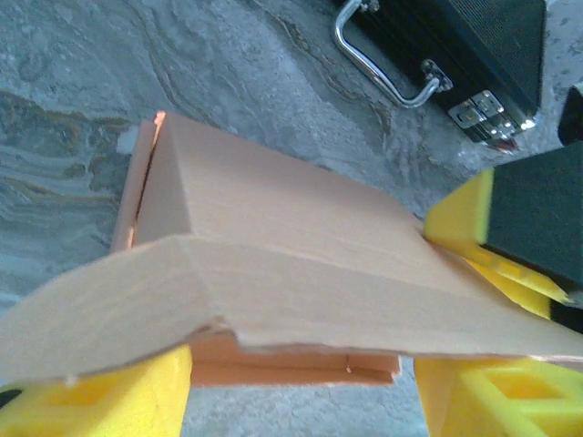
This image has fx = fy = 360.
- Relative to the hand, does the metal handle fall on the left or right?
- Right, judging by the image.
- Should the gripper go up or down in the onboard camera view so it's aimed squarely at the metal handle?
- Camera frame says up.
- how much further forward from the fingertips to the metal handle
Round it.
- 0.26 m in the pointing direction.
